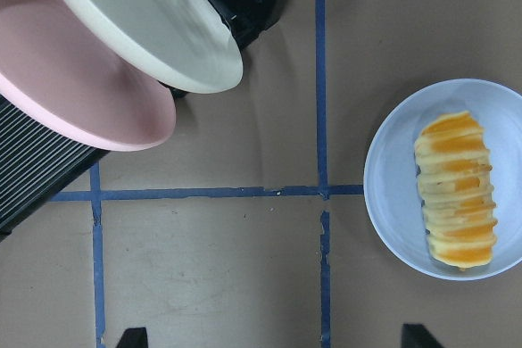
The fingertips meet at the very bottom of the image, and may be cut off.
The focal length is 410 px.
- Estimate how far the bread sits to the left or right of the gripper tips. Measure in cm. Tell me briefly.
- It comes to 19.3 cm to the right.
- Along the approach axis only, how far from the fingertips to the plate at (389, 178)? Measure in cm. Tell me briefly.
- About 27.2 cm, forward only.
- how far do I still have to push forward to be even with the bread
Measure in cm. Tell me briefly.
- 23.1 cm.
- In the wrist image, what vertical offset does the plate have from the end effector's pointing axis? Measure in cm. Tell me briefly.
- 3.8 cm up relative to the gripper axis.
- How far to the left or right of where the gripper is pointing is the plate? Measure in cm. Tell me briefly.
- Probably 14.3 cm to the right.
- How much do I need to move up or down, in my own frame, to center the gripper on the bread? Measure in cm. Tell me briefly.
- Should be 2.9 cm up.
